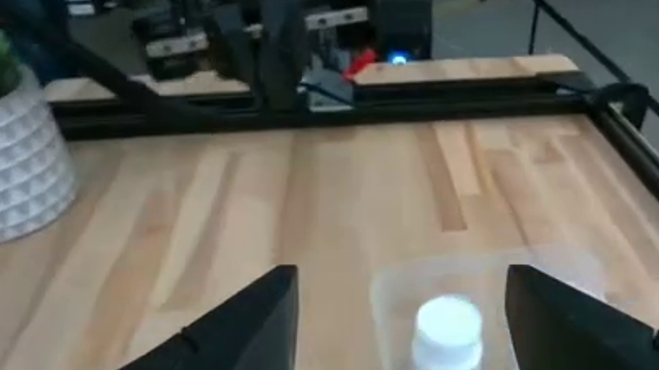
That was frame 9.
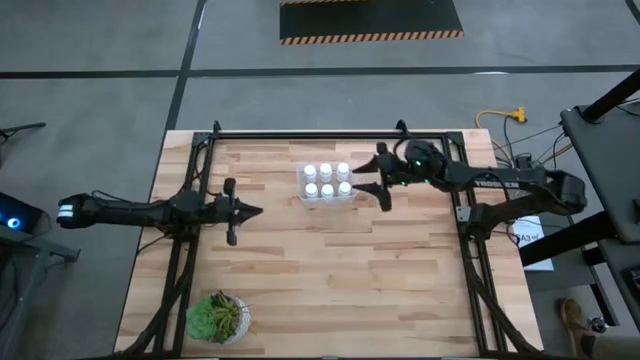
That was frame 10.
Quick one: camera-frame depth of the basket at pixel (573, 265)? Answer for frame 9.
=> 0.421 m.
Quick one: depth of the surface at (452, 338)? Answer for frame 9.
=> 0.278 m.
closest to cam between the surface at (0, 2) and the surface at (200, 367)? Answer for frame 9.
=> The surface at (200, 367).
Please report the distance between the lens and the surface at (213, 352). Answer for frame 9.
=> 0.069 m.
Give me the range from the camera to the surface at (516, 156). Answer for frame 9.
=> 0.567 m.
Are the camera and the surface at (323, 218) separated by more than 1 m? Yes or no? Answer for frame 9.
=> No.
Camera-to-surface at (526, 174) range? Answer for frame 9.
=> 0.536 m.
